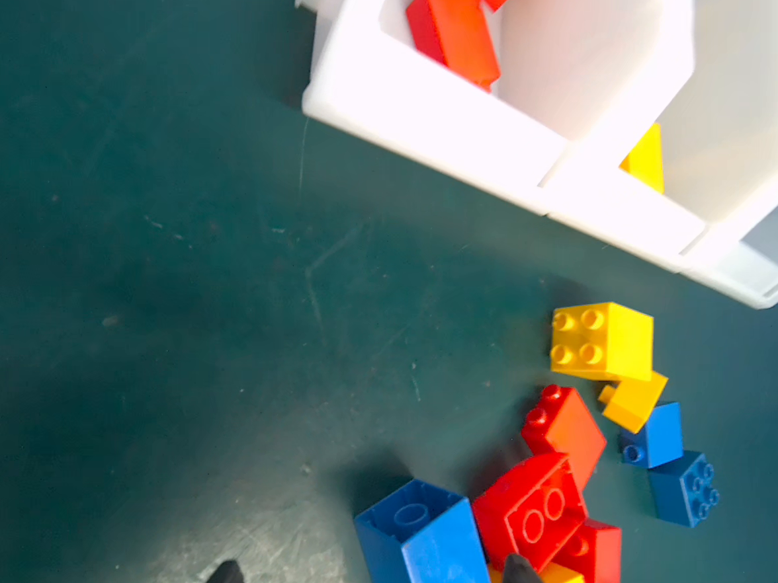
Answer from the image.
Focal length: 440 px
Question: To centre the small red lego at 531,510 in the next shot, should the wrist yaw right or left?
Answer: Right

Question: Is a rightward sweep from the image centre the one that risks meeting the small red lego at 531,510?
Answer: Yes

